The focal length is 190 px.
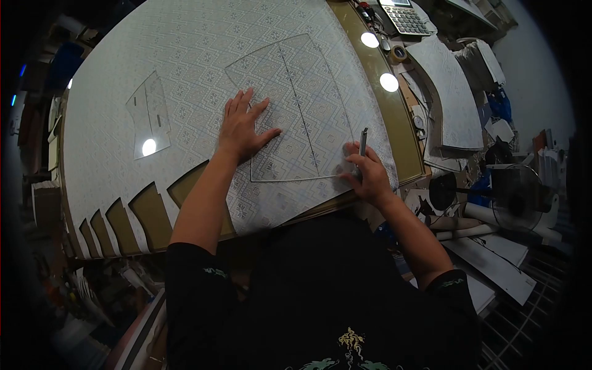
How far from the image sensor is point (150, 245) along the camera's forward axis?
1.475 feet

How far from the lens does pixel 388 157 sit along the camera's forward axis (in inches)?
16.78

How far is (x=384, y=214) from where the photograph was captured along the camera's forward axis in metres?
0.382

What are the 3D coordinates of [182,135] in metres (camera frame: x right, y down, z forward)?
(-0.292, -0.119, 0.430)

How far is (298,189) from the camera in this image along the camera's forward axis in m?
0.437

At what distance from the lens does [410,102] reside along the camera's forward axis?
0.446 metres

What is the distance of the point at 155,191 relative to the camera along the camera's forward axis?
0.439 meters

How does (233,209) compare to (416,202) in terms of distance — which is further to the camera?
(416,202)

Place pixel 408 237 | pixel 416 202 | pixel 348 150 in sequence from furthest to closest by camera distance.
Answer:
pixel 416 202
pixel 348 150
pixel 408 237

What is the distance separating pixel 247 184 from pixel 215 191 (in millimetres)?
109

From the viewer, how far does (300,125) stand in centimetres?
42.5

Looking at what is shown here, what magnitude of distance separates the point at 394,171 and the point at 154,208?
66.9 centimetres

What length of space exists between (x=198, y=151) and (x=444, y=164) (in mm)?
708

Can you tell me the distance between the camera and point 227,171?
1.190 ft

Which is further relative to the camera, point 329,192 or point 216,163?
point 329,192

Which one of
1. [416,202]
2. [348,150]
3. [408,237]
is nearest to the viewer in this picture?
[408,237]

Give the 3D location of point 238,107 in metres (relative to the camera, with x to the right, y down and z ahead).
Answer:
(-0.125, -0.166, 0.396)

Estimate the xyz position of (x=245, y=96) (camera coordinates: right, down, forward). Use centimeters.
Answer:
(-11.1, -19.6, 40.4)

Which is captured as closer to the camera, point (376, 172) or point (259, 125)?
point (376, 172)

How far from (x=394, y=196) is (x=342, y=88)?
289mm

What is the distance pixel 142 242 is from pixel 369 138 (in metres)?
0.740

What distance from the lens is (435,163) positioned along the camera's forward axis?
0.446m

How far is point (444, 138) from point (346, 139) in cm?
30.2
